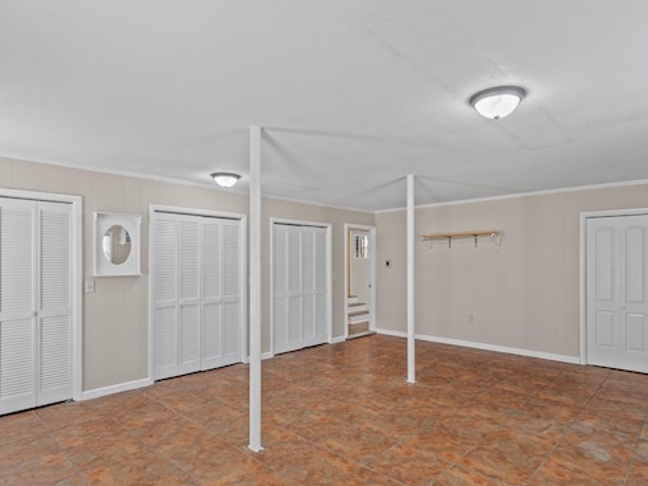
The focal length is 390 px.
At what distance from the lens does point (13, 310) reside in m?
3.89

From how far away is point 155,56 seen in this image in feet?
6.82

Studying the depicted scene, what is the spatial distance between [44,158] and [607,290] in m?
7.06

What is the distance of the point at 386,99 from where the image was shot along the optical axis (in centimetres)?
260

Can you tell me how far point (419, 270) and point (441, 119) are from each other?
464 centimetres

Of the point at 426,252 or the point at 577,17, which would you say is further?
the point at 426,252

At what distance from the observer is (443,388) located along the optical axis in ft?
14.4

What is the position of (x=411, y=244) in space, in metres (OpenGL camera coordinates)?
(1.11, -0.02, -4.81)

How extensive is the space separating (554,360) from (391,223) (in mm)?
3685

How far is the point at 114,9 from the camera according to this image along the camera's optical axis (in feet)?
5.56

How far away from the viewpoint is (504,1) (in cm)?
160

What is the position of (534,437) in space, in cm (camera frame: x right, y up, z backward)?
(179, -165, -315)

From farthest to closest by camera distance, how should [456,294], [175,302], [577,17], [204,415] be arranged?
[456,294], [175,302], [204,415], [577,17]

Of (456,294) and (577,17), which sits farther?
(456,294)

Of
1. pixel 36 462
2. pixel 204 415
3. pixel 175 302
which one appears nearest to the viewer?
pixel 36 462

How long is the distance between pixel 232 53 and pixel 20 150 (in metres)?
2.96

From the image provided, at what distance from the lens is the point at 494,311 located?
6.24m

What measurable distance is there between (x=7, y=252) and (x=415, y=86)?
13.4 feet

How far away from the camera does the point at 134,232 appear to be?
186 inches

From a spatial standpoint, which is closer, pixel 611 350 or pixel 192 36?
pixel 192 36

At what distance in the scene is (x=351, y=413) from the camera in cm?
372

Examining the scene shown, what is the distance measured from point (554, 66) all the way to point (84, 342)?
491cm

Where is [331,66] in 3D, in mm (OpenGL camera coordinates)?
(49, 971, -2163)
